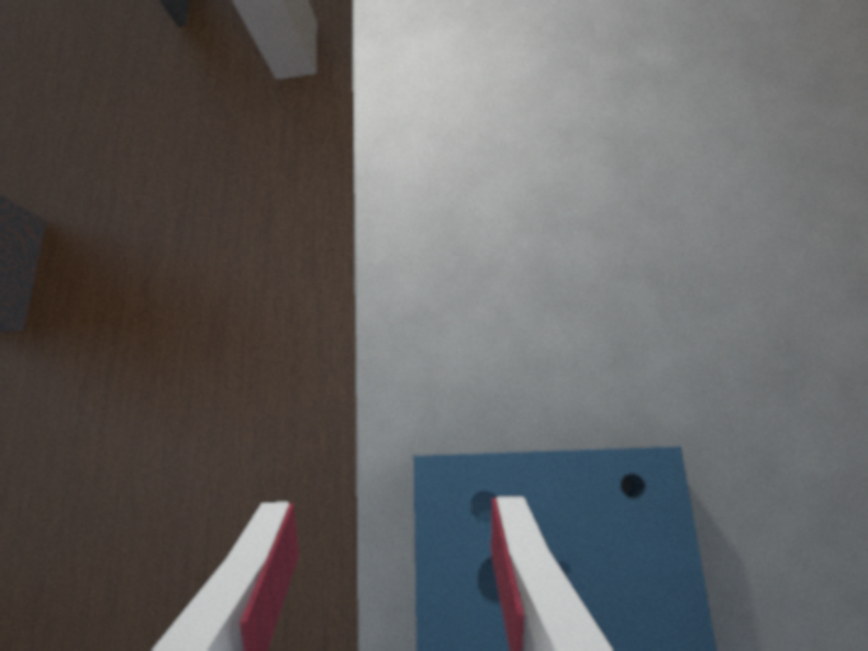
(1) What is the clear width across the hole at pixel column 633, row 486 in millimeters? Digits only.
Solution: 20
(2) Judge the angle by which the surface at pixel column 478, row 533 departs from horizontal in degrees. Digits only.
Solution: 0
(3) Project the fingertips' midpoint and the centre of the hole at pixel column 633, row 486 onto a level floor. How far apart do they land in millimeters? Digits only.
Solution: 139
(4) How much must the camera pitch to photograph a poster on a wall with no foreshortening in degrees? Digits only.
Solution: 72
